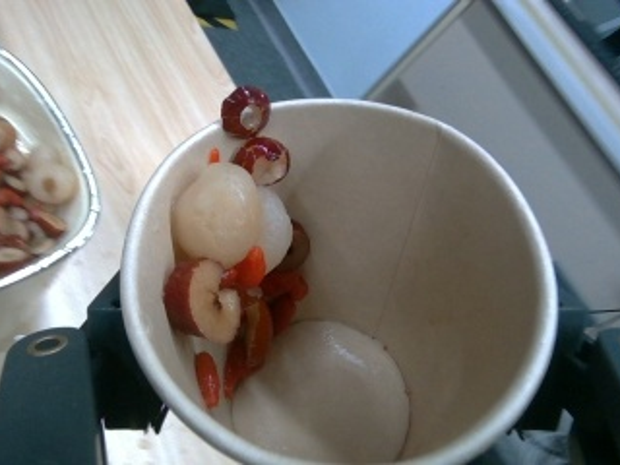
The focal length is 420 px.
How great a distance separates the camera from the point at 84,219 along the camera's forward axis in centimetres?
19.7

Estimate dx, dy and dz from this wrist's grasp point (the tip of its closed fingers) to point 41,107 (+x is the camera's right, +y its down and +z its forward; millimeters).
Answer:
(-144, -74, 102)

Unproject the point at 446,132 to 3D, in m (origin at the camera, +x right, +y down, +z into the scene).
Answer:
(0.029, -0.022, 0.093)

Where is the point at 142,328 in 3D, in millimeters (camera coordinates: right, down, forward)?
(-27, 15, 65)

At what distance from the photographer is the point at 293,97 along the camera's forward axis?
161.9 cm

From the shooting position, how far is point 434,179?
9.8cm

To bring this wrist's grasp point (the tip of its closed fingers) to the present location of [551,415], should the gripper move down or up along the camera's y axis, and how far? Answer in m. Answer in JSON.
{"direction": "down", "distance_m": 0.026}

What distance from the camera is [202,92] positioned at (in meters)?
0.473

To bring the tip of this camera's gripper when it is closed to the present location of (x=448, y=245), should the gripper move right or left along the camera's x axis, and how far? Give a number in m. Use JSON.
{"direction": "right", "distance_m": 0.031}

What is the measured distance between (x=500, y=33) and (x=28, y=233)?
134.8cm

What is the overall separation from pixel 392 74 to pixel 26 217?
143.4 centimetres

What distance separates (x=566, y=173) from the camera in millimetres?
1191

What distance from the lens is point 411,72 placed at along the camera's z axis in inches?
56.48

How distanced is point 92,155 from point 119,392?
1.099 feet

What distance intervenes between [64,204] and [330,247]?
152mm

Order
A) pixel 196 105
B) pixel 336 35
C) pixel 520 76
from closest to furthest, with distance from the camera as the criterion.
1. pixel 196 105
2. pixel 520 76
3. pixel 336 35

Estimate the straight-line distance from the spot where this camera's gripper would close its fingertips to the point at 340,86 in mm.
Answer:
1599

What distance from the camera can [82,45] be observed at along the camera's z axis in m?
0.402

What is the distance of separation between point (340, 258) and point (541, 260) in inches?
2.74

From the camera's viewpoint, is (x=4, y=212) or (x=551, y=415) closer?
(x=551, y=415)

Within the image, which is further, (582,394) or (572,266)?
(572,266)

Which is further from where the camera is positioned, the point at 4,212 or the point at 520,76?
the point at 520,76

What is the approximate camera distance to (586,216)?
3.892ft

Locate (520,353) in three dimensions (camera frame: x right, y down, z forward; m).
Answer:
(0.034, 0.020, 0.070)

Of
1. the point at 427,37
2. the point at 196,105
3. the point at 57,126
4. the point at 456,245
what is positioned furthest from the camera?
the point at 427,37

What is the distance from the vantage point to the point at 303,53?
5.439ft

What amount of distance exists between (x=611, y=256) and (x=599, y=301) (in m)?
0.133
